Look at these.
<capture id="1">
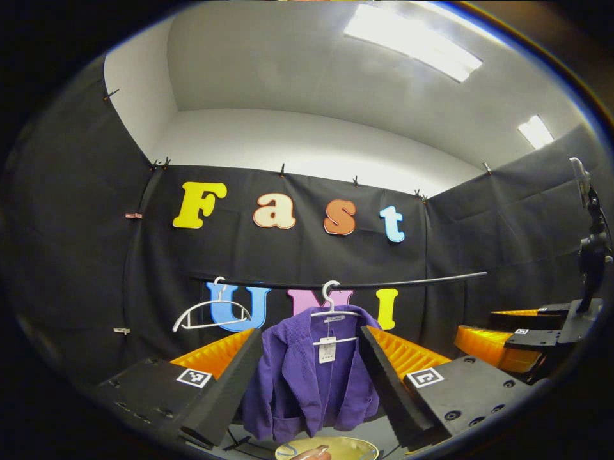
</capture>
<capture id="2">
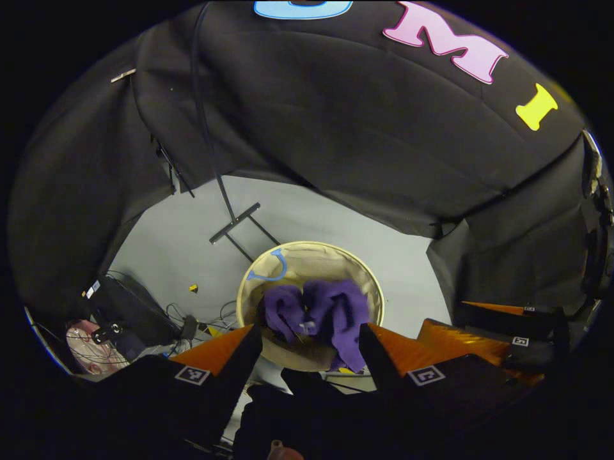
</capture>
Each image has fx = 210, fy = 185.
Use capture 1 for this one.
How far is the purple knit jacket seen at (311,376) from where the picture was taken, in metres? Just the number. 0.36
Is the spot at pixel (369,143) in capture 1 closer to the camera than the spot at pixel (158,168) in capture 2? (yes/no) No.
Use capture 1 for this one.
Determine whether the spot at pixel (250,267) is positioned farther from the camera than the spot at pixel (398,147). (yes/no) No.
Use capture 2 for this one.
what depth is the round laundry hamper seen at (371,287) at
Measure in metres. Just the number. 0.48
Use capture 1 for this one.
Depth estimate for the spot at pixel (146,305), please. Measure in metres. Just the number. 0.78
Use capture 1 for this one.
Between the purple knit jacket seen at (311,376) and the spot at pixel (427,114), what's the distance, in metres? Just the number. 2.93
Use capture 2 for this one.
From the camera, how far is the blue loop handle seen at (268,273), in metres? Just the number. 0.53
